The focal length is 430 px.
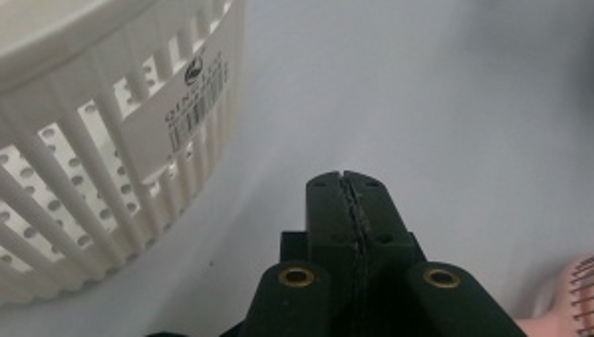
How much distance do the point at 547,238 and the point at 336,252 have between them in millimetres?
139

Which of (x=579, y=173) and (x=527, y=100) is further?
(x=527, y=100)

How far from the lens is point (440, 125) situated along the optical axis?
19.7 cm

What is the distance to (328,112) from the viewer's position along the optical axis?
19.5 centimetres

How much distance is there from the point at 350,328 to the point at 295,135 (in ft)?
0.401

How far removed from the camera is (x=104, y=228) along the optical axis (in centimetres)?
11.8

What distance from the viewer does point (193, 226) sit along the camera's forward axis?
0.159 m

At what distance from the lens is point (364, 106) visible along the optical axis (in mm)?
199

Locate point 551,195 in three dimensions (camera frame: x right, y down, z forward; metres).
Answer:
(0.110, 0.012, 0.183)

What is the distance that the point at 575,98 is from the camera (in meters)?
0.216

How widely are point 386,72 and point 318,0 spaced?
6.0cm

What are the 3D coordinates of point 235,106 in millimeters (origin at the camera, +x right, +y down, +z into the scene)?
(-24, -25, 171)

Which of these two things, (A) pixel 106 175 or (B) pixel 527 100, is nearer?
(A) pixel 106 175

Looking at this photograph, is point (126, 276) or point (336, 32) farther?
point (336, 32)

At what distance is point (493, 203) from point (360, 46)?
0.329 feet

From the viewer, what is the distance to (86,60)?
0.077 m

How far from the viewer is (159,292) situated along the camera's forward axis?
146 millimetres
